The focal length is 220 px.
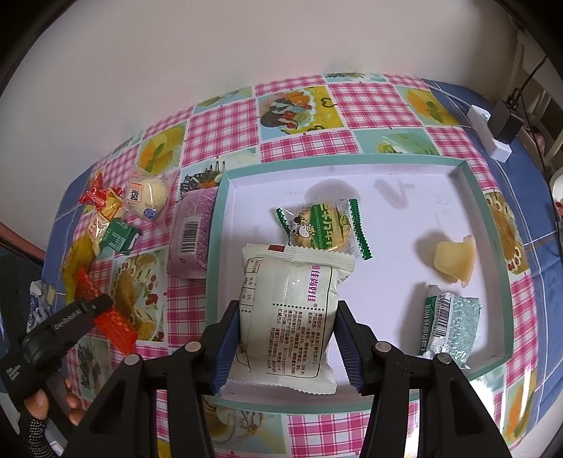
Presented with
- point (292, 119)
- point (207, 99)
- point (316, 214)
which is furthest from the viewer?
point (207, 99)

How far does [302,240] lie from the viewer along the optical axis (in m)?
0.184

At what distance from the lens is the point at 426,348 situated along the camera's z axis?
0.134 metres

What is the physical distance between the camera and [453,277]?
167 millimetres

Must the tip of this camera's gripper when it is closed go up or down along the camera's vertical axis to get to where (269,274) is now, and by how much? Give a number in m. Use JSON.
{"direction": "up", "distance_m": 0.023}

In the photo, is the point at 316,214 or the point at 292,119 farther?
the point at 292,119

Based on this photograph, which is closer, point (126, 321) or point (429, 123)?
point (126, 321)

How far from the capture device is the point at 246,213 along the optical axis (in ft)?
0.747

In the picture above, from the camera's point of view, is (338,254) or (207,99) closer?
(338,254)

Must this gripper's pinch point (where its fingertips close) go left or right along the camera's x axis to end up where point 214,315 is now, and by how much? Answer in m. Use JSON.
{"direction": "left", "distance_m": 0.063}

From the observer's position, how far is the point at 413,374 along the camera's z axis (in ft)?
0.199

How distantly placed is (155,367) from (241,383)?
0.437 feet

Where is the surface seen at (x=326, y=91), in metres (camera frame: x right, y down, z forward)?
(0.067, -0.256, 0.282)

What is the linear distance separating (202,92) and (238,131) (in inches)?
6.20

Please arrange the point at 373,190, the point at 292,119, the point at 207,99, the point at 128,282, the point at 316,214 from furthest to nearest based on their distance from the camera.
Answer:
the point at 207,99 > the point at 292,119 > the point at 128,282 > the point at 373,190 > the point at 316,214

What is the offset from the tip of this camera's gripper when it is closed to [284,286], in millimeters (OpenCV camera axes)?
(-2, -17, -20)

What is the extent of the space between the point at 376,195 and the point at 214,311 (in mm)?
196

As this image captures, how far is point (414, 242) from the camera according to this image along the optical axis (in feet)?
0.612

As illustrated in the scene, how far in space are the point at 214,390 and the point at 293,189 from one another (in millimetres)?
205

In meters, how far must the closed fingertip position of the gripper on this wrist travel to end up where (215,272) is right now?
0.090

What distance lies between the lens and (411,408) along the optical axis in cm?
13.4

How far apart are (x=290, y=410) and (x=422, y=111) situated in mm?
430

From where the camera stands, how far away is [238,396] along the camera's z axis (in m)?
0.162

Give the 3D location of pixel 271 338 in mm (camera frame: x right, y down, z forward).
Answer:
(-7, 45, 102)

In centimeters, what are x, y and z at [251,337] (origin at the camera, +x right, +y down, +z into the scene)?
(-1.7, 4.5, 10.2)

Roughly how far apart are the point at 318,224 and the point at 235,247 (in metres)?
0.087

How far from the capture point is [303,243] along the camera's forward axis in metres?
0.183
